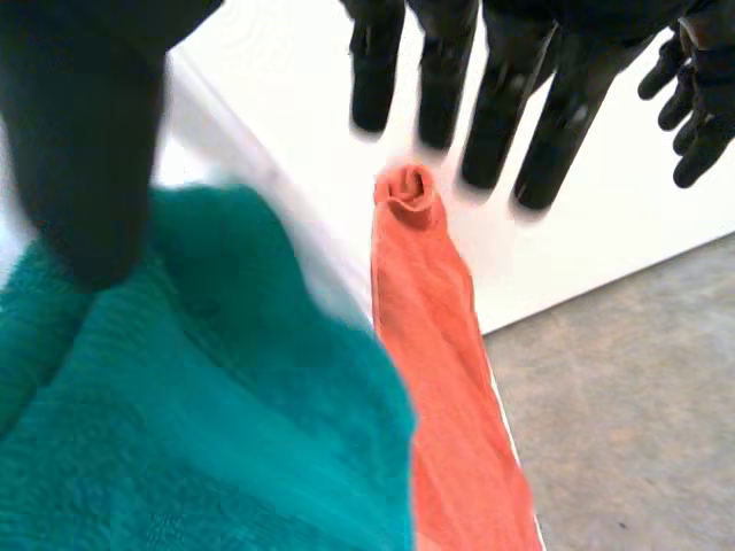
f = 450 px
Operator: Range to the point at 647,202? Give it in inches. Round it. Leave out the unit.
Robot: 27
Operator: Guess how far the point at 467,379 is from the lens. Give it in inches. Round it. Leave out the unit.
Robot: 21
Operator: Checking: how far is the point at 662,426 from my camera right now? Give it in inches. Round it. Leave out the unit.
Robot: 24
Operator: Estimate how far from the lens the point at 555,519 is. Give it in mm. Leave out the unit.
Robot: 604
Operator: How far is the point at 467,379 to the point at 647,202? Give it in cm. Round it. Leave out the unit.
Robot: 41
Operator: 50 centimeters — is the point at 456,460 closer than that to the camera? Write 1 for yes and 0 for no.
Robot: 1
